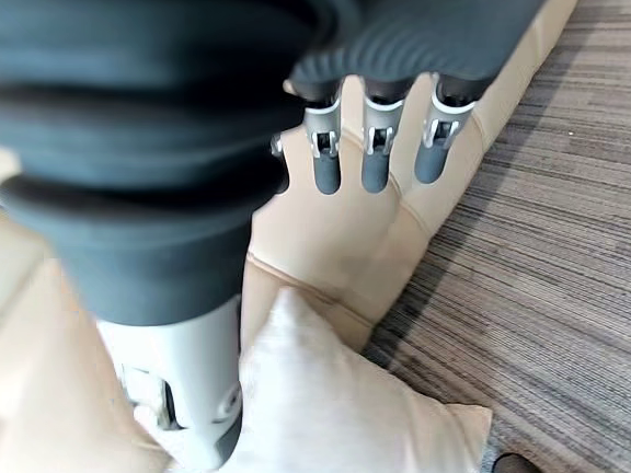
Operator: pixel (x=557, y=265) or pixel (x=580, y=69) nearer to camera
a. pixel (x=580, y=69)
b. pixel (x=557, y=265)
Robot: b. pixel (x=557, y=265)
Operator: Under 900 mm from the camera, pixel (x=497, y=320)?
a. Yes
b. No
Robot: a. Yes
Operator: Does the camera see pixel (x=305, y=370) from a shorter distance than pixel (x=490, y=412)?
a. Yes
b. No
Robot: a. Yes
Operator: how about pixel (x=412, y=355), is it farther than 1000 mm from the camera
a. Yes
b. No
Robot: b. No
Operator: What's the distance to pixel (x=546, y=67) from the camera position?
a. 752 mm
b. 453 mm
c. 1249 mm
Robot: a. 752 mm
Operator: Please estimate how far pixel (x=412, y=355) lies from pixel (x=580, y=69).
a. 649 mm
b. 1138 mm
Robot: a. 649 mm
Operator: how far pixel (x=305, y=370) from pixel (x=546, y=67)
a. 797 mm
b. 1464 mm
Robot: a. 797 mm
